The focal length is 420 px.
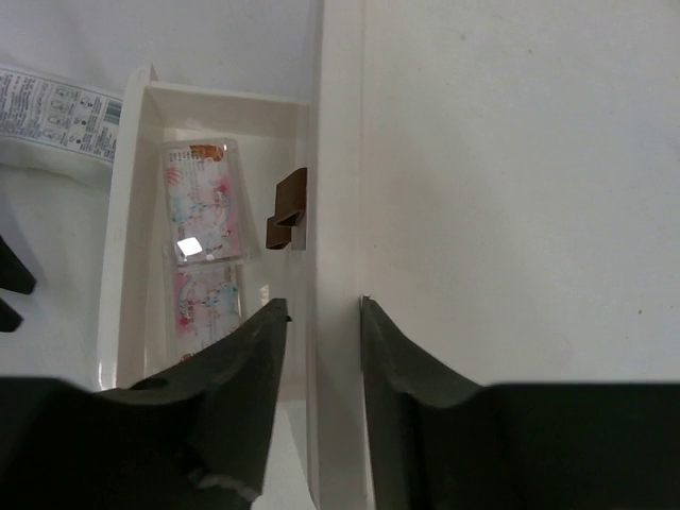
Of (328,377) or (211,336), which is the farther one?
(211,336)

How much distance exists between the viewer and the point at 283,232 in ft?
0.85

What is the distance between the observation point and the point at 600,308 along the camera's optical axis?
0.614 ft

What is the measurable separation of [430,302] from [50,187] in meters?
0.35

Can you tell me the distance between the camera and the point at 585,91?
18.9 cm

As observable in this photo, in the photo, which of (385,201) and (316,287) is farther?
(385,201)

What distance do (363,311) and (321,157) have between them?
0.06m

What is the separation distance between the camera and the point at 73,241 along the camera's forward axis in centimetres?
35.3

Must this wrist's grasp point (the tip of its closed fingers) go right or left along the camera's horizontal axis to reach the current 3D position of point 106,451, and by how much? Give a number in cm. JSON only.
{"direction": "left", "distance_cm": 1.6}

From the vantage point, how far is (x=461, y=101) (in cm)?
17.6

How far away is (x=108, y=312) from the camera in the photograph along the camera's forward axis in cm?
28.4

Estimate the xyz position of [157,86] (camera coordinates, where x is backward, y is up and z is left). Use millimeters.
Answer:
(-316, 134, 140)

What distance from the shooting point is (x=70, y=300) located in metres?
0.35

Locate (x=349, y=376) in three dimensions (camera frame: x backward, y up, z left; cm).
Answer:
(-13.6, -3.8, -0.3)

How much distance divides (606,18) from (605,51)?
1.6cm

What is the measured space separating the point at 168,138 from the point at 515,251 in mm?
314

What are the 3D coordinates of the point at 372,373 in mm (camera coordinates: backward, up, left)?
(-86, -23, -7)

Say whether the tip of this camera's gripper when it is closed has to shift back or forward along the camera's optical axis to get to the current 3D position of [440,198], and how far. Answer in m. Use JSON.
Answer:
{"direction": "forward", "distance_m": 0.022}

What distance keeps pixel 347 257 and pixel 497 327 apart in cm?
7.8

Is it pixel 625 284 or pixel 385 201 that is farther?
pixel 625 284

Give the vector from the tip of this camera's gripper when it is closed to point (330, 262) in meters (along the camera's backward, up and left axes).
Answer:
(0.007, 0.016, -0.003)

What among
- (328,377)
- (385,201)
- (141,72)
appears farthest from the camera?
(141,72)

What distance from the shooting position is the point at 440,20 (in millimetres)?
177

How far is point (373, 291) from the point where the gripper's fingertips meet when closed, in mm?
23

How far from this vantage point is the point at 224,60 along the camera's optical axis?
40.1 cm

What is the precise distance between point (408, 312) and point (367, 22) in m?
0.12

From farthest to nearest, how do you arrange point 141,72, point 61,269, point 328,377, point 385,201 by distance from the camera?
point 61,269, point 141,72, point 385,201, point 328,377
